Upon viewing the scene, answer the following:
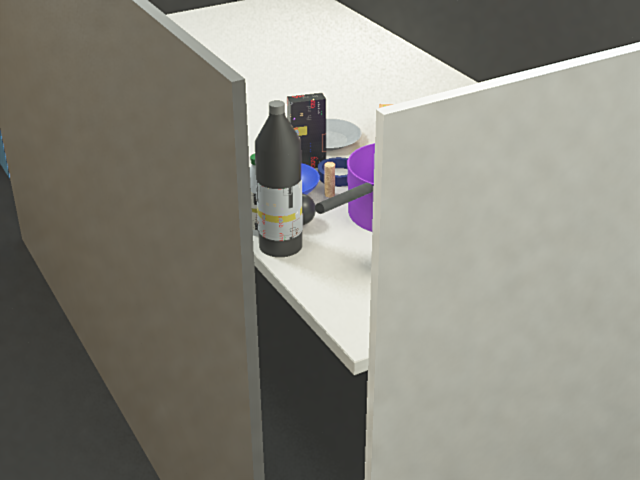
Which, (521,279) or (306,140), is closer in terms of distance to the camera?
(521,279)

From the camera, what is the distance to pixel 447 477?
1824mm

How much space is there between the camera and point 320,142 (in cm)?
220.5

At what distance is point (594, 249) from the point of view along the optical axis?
67.49 inches

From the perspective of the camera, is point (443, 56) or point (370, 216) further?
point (443, 56)

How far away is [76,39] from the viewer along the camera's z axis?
1.904 metres

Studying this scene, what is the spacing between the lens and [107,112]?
72.78 inches

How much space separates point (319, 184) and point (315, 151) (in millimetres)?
87

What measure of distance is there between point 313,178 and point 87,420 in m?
0.902

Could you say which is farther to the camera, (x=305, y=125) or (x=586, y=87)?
(x=305, y=125)

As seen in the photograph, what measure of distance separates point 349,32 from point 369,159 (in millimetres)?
967

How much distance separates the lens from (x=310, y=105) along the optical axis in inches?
84.63

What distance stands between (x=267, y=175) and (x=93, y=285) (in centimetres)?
76.7

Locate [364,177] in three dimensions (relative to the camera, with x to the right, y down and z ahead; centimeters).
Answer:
(9.6, -13.5, 211.6)

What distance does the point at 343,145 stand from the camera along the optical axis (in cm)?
231.9

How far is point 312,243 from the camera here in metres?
1.973

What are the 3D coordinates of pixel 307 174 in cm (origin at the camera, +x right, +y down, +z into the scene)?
(-2.8, -14.5, 217.2)
